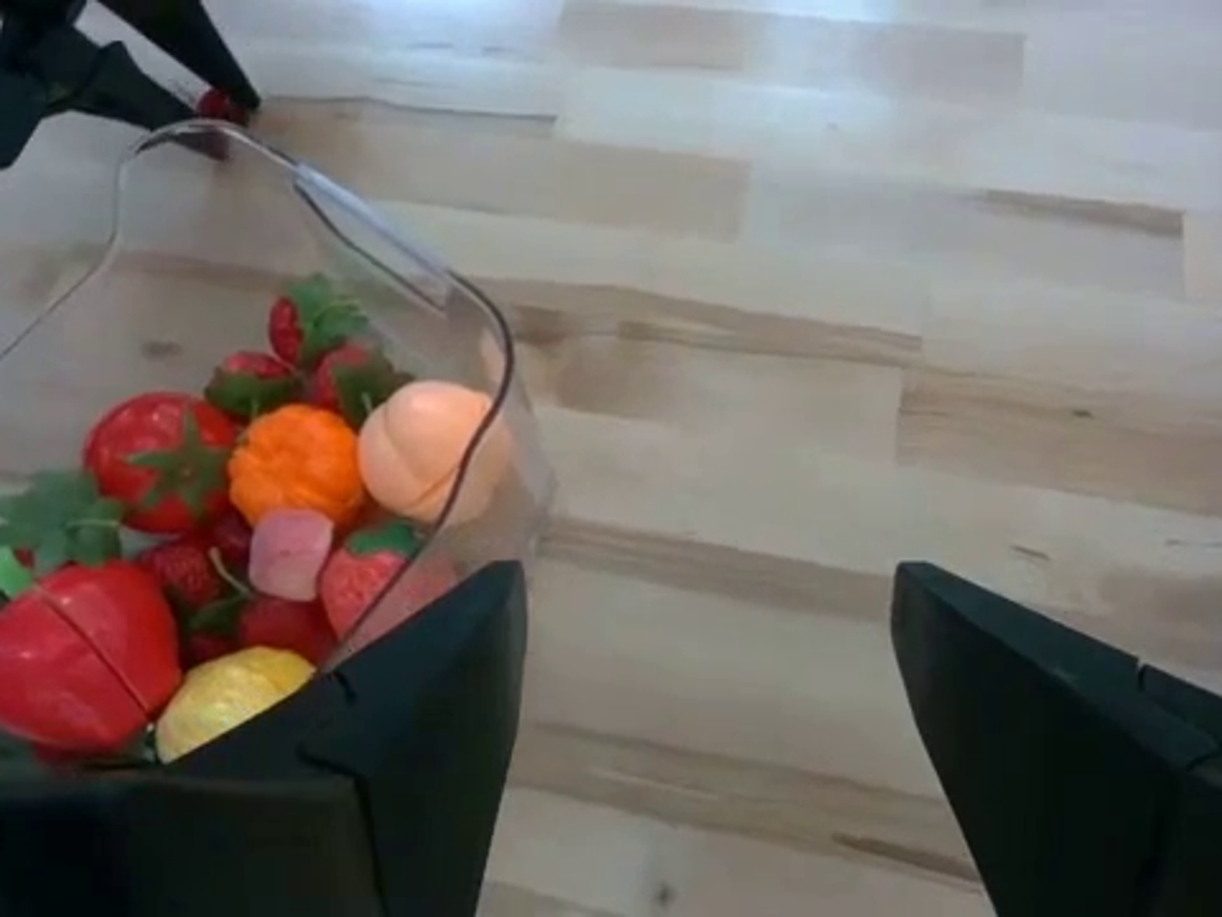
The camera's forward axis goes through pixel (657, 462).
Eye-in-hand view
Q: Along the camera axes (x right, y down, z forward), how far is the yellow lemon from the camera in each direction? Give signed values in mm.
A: [-134, 73, 266]
